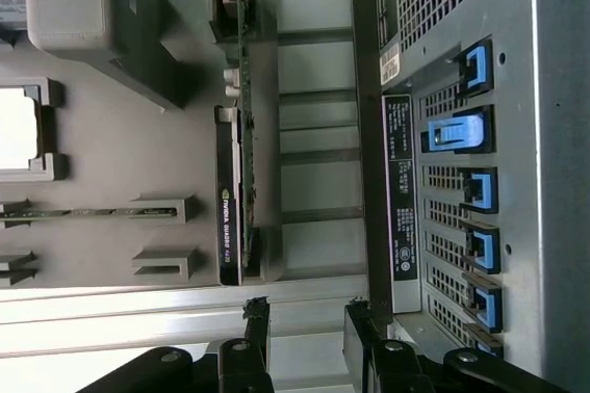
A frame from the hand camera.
Would shoving the processor leftward bring it closer to the middle of the picture?
Answer:
no
Would the grey tray located at x=109, y=150 get closer to the centre if the camera's view shifted left?
Answer:
yes
